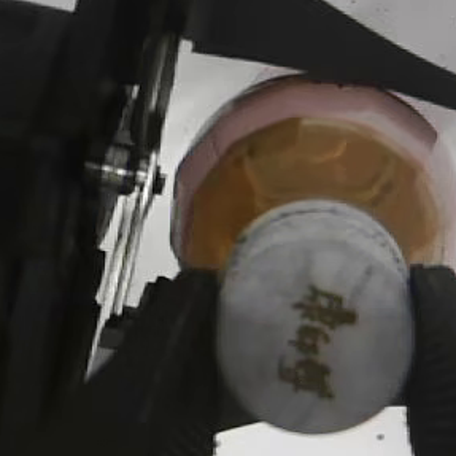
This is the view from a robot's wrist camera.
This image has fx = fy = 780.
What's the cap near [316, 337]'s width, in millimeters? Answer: It's about 25 millimeters across.
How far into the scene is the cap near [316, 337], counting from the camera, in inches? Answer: Looks like 3.8 inches.
